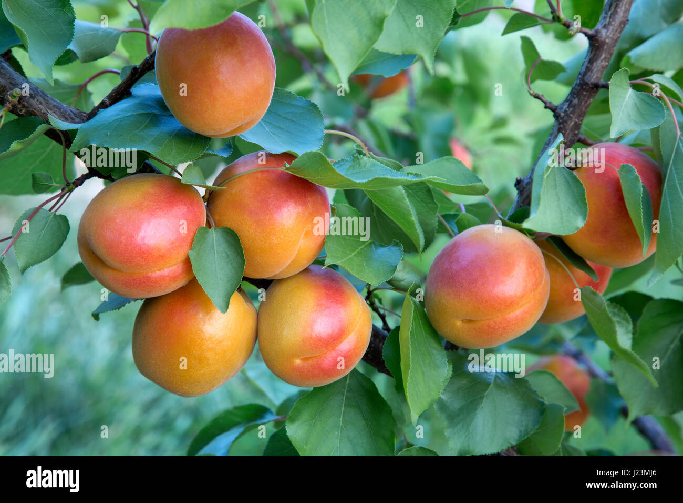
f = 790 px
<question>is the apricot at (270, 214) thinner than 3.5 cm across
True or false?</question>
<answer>False.</answer>
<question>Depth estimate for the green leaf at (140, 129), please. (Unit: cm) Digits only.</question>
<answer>31.6</answer>
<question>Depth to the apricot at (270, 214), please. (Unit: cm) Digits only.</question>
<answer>31.3</answer>
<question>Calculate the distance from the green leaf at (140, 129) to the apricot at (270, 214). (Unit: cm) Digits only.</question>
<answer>6.3</answer>
